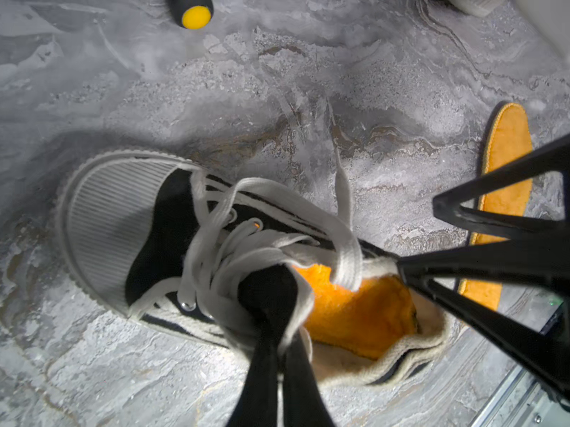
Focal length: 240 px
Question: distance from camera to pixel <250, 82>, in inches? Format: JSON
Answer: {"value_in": 6.8}

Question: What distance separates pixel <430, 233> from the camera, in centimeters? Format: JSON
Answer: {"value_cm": 24.1}

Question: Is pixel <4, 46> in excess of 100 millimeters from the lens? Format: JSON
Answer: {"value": true}

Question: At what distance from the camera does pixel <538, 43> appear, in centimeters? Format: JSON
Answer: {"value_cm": 28.3}

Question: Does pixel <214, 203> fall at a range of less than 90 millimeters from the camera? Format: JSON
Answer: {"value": false}

